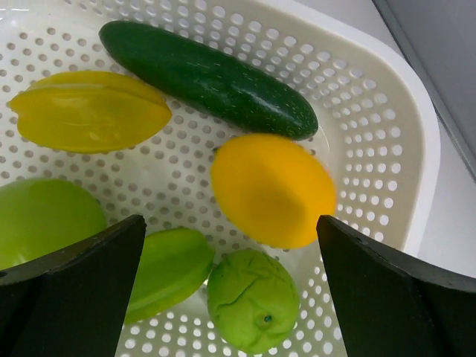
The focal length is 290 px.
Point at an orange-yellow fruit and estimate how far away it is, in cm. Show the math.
Position in the image: (271, 190)
Edges: (240, 231), (300, 146)
Size in the image = √((300 − 240)² + (231 − 146)²) = 104 px
Actual size ≈ 7.0 cm
Distance = focal length × actual size / size in the image = 290 × 7.0 / 104 = 19.5 cm
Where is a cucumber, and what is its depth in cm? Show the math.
Position in the image: (208, 78)
Edges: (99, 32), (317, 128)
Size in the image = √((317 − 99)² + (128 − 32)²) = 238 px
Actual size ≈ 17.0 cm
Distance = focal length × actual size / size in the image = 290 × 17.0 / 238 = 20.7 cm
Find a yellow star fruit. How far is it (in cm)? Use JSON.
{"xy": [89, 111], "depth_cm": 17.6}
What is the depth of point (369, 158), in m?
0.214
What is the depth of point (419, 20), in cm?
25.6
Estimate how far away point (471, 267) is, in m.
0.273
